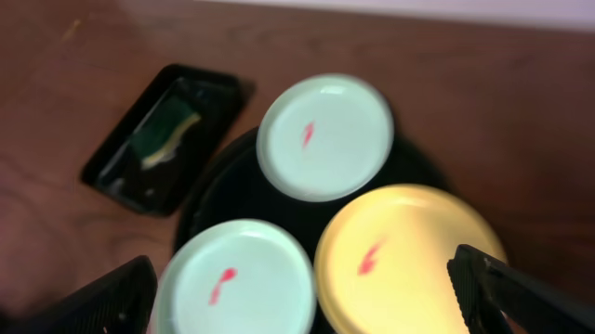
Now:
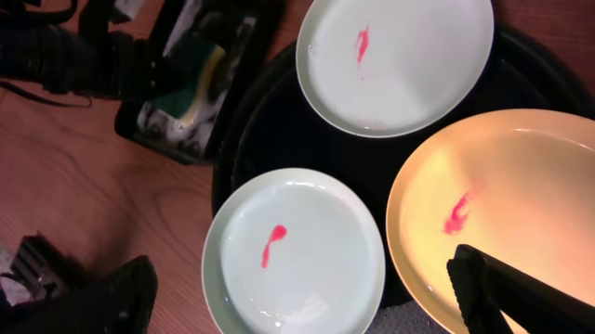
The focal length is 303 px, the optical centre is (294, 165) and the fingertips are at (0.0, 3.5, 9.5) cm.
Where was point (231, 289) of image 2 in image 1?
[181, 322]
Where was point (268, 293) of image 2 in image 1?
[213, 328]
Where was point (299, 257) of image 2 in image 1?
[245, 296]
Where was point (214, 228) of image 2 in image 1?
[172, 267]
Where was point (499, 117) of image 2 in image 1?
[399, 189]
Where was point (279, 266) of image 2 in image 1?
[226, 304]
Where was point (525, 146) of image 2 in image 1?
[415, 211]
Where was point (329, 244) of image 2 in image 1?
[270, 285]
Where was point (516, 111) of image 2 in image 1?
[410, 186]
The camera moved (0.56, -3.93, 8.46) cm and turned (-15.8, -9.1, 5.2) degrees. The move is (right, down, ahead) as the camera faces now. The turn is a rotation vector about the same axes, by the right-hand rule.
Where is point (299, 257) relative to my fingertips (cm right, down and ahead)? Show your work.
In image 1: (245, 296)
Lens distortion: small
Without the rotation = (245, 296) rotated by (15.8, 9.1, -5.2) degrees = (303, 206)
Shift in y = 206 - 257 = -51 px
Pixels from centre = 206 - 165 = 41 px
Depth = (focal length * move down - pixels from centre * move ahead) / shift = (303 * (-3.93) - 41 * 8.46) / (-51) = (-1190.79 - 346.86) / (-51) = -1537.65 / (-51) = 30.2 cm
Right of the camera = (x - centre x) * depth / focal length = (299 - 294) * 30.2 / 303 = 0.5 cm
Down from the camera = (y - centre y) * depth / focal length = (257 - 165) * 30.2 / 303 = 9.2 cm
Offset = (right, down, depth) - fingertips = (0.5, 9.2, 30.2) - (0.0, 3.5, 9.5) = (0.5, 5.7, 20.7) cm
Between the fingers? no
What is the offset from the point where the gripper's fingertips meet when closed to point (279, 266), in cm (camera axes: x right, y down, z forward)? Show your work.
In image 1: (226, 304)
Lens distortion: small
Without the rotation = (226, 304) rotated by (15.8, 9.1, -5.2) degrees = (287, 213)
Shift in y = 213 - 266 = -53 px
Pixels from centre = 213 - 165 = 48 px
Depth = (focal length * move down - pixels from centre * move ahead) / shift = (303 * (-3.93) - 48 * 8.46) / (-53) = (-1190.79 - 406.08) / (-53) = -1596.87 / (-53) = 30.1 cm
Right of the camera = (x - centre x) * depth / focal length = (279 - 294) * 30.1 / 303 = -1.5 cm
Down from the camera = (y - centre y) * depth / focal length = (266 - 165) * 30.1 / 303 = 10.0 cm
Offset = (right, down, depth) - fingertips = (-1.5, 10.0, 30.1) - (0.0, 3.5, 9.5) = (-1.5, 6.5, 20.6) cm
Between the fingers? no
